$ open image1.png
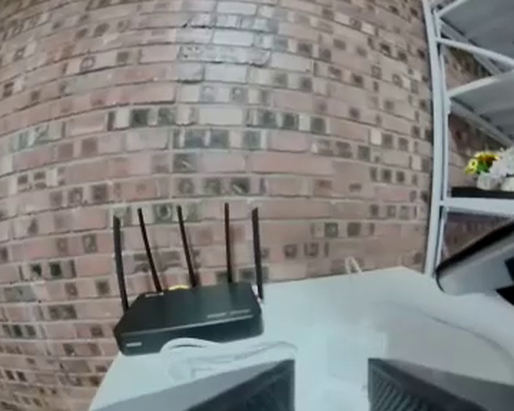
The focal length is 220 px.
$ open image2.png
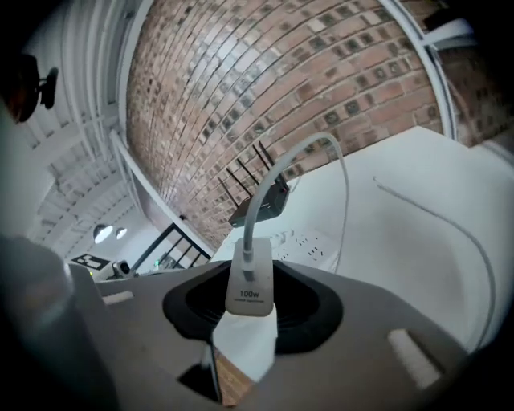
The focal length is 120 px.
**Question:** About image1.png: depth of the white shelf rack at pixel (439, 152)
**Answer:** 58.7 cm.

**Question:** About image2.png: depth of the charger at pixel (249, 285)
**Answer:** 8.5 cm.

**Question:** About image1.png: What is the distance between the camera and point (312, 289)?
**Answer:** 50.8 cm.

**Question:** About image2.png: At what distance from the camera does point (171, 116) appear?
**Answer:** 58.5 cm.

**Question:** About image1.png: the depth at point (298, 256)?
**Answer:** 58.6 cm.

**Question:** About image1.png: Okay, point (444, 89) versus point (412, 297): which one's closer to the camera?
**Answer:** Point (412, 297).

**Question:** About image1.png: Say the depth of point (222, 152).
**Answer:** 56.5 cm.

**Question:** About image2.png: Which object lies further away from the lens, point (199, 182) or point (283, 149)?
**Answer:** Point (199, 182).

